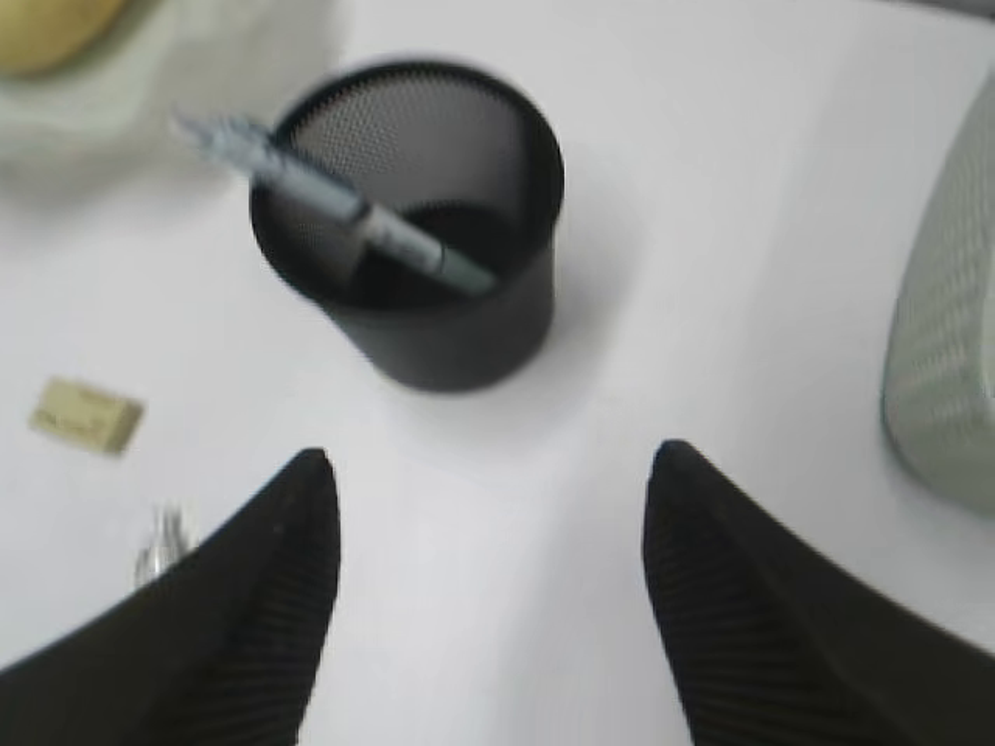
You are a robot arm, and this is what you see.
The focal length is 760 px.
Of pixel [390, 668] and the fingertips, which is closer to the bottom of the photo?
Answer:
pixel [390, 668]
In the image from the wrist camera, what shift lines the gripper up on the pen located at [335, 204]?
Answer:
4.4cm to the left and 1.9cm up
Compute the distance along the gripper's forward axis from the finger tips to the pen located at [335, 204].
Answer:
12.0cm
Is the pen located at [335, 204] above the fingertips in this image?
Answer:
yes
